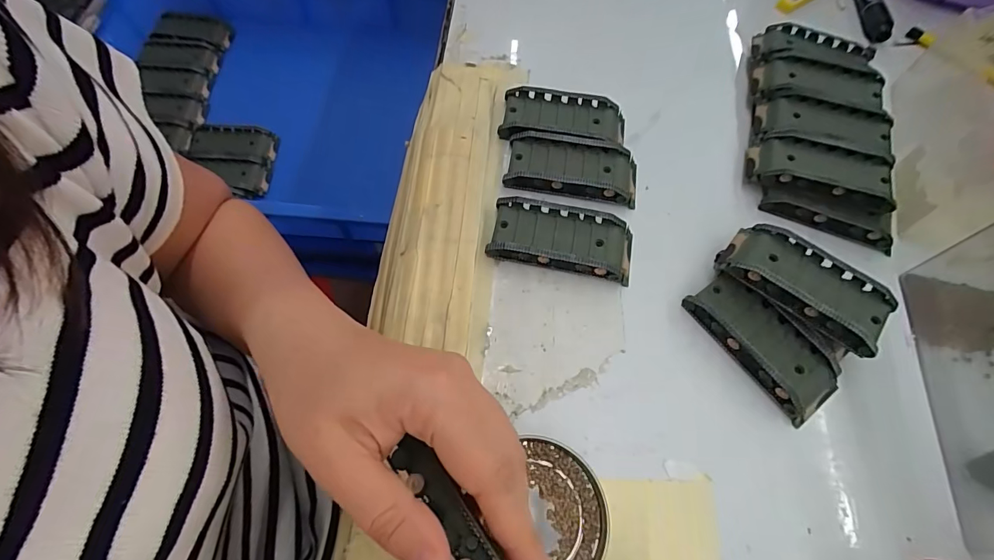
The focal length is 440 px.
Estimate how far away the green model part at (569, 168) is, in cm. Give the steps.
Edge pixels: (509, 158), (636, 180)
True size ≈ 9.6 cm
Apparent size = √((636 − 509)² + (180 − 158)²) = 129 px
Distance from the camera = focal length × true size / apparent size = 440 × 9.6 / 129 = 32.7 cm
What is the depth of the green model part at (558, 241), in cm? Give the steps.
Edge pixels: (495, 223), (631, 252)
True size ≈ 9.5 cm
Apparent size = √((631 − 495)² + (252 − 223)²) = 139 px
Distance from the camera = focal length × true size / apparent size = 440 × 9.5 / 139 = 30.1 cm
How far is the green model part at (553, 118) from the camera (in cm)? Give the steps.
Edge pixels: (504, 112), (624, 118)
True size ≈ 9.4 cm
Apparent size = √((624 − 504)² + (118 − 112)²) = 120 px
Distance from the camera = focal length × true size / apparent size = 440 × 9.4 / 120 = 34.5 cm
